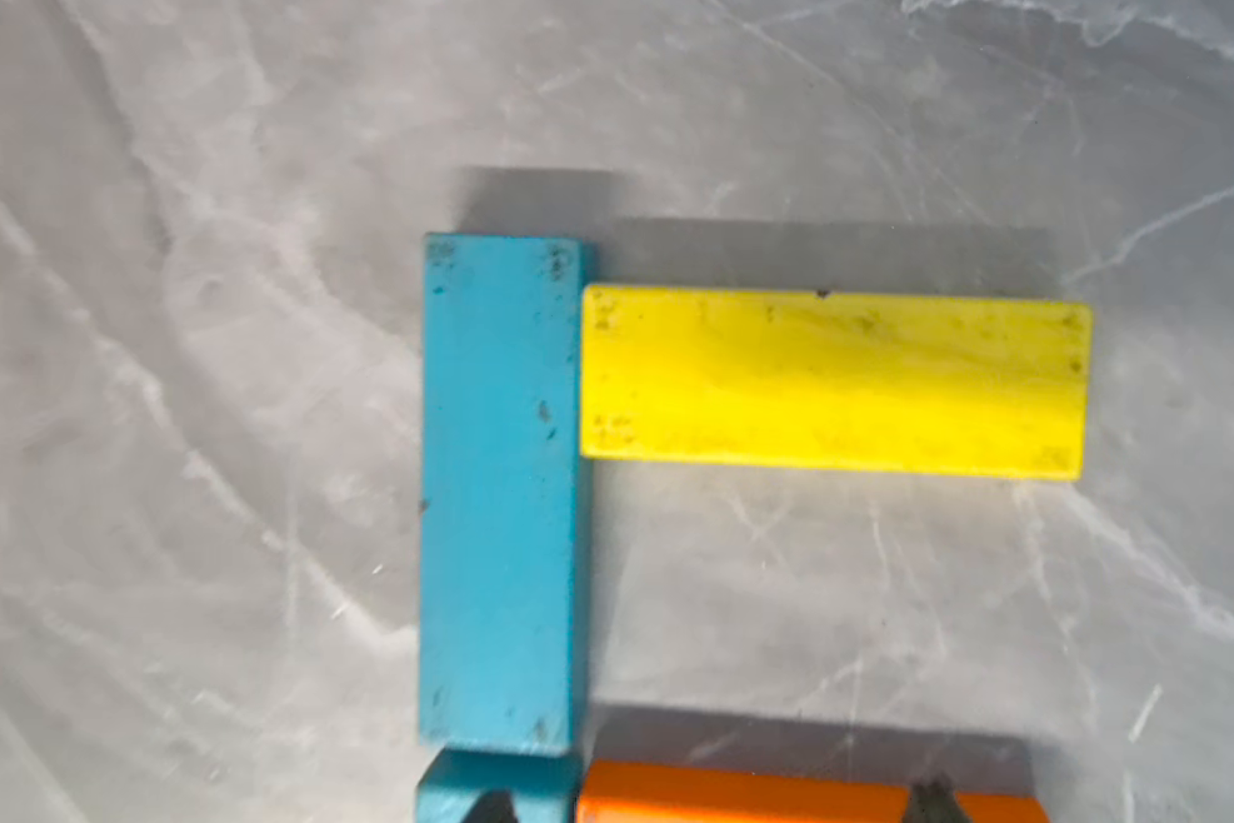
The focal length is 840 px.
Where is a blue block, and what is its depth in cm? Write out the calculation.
Location: (505, 508)
Opposite edges: (502, 749), (508, 237)
Apparent span = √((508 - 502)² + (749 - 237)²) = 512 px
Physical span ≈ 8.9 cm
Distance from the camera = focal length · physical span / apparent span = 840 · 8.9 / 512 = 14.6 cm
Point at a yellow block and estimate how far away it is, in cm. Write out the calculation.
Location: (722, 378)
Opposite edges: (581, 369), (1087, 392)
Apparent span = √((1087 - 581)² + (392 - 369)²) = 507 px
Physical span ≈ 9.0 cm
Distance from the camera = focal length · physical span / apparent span = 840 · 9.0 / 507 = 14.9 cm
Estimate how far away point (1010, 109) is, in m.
0.160
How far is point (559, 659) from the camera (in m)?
0.157
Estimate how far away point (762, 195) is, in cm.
16.4
